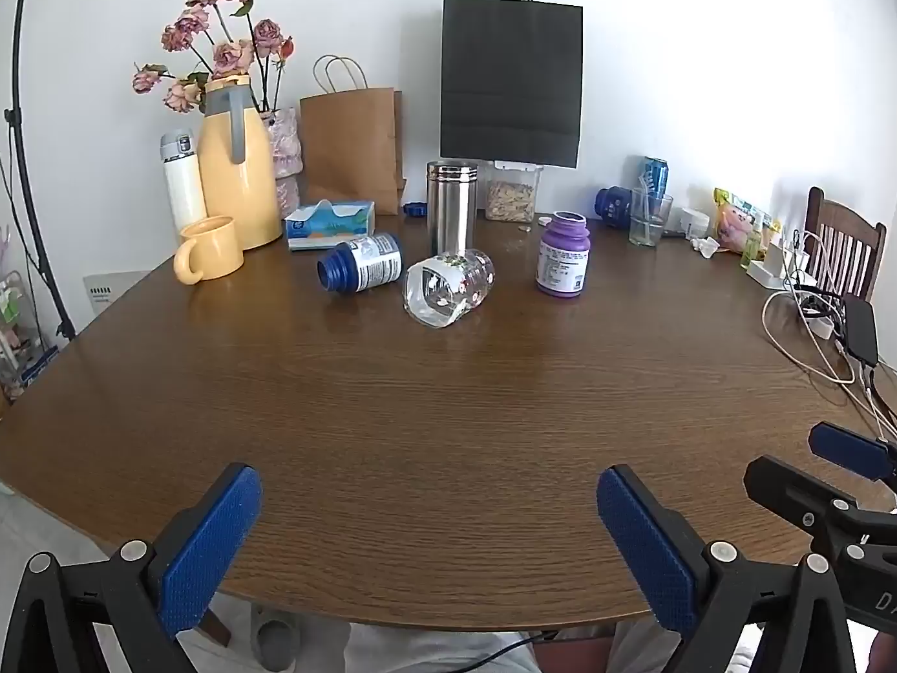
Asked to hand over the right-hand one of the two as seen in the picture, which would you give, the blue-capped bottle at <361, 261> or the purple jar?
the purple jar
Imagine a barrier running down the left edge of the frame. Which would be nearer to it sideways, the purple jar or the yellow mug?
the yellow mug
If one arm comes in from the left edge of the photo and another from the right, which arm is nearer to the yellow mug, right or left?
left
